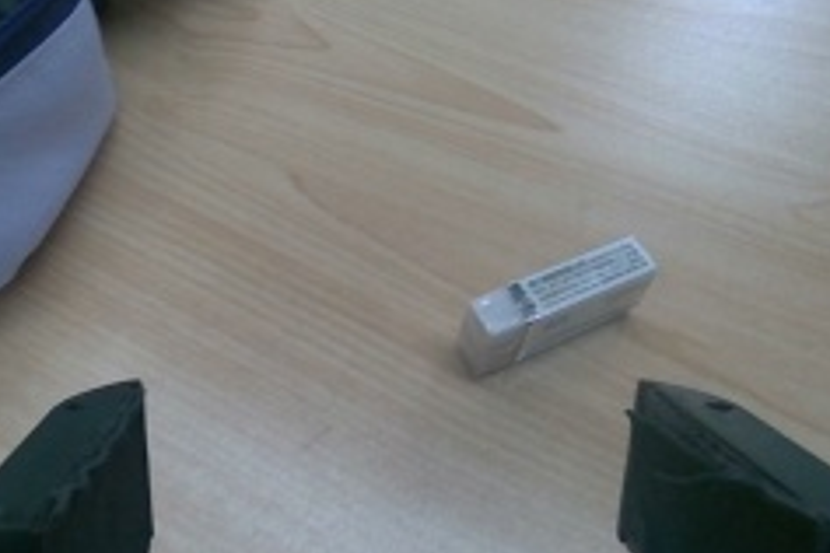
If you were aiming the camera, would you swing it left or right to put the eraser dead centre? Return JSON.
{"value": "right"}
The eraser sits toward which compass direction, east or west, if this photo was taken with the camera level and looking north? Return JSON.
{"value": "east"}
